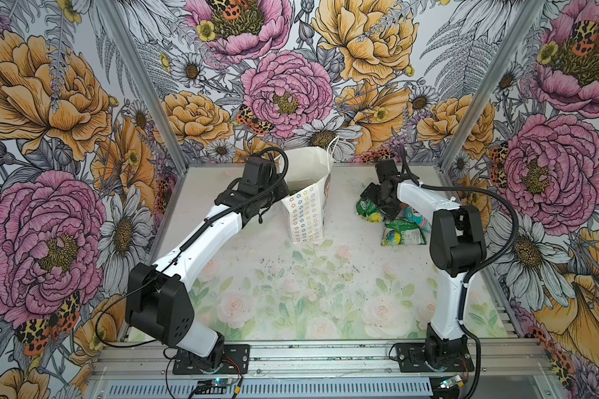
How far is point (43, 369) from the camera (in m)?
0.599
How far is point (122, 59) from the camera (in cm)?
86.1
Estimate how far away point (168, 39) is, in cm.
86.6
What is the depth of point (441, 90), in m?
1.007
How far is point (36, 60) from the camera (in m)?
0.583
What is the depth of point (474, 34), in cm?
86.3
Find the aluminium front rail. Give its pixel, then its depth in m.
(280, 369), 0.747 m
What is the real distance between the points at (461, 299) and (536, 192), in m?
0.443
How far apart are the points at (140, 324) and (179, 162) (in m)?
0.903
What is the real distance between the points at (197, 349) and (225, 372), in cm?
19.4
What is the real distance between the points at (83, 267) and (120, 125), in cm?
43.0
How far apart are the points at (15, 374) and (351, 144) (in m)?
1.163
